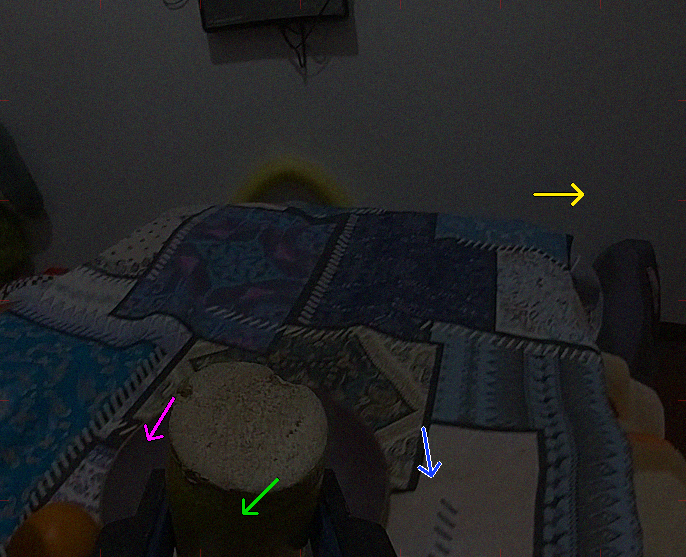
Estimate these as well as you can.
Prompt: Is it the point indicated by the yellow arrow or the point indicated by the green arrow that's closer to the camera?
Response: The point indicated by the green arrow

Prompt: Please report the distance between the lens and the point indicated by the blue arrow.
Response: 12.1in

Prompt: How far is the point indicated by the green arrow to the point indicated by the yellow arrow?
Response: 59.0in

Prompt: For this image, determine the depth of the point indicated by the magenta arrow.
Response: 12.2in

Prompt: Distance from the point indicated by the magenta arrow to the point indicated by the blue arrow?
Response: 8.3in

